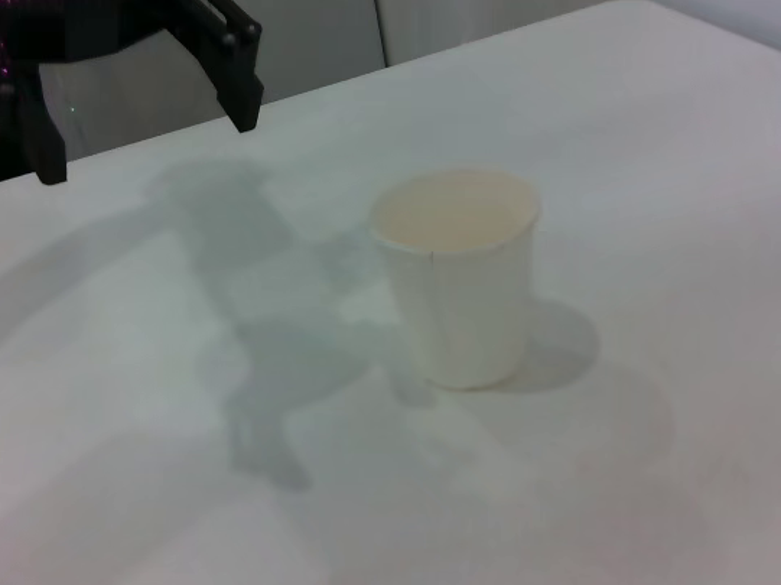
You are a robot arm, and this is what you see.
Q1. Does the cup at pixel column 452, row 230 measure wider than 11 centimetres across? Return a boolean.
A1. False

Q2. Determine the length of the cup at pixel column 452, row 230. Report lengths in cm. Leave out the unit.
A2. 10.0

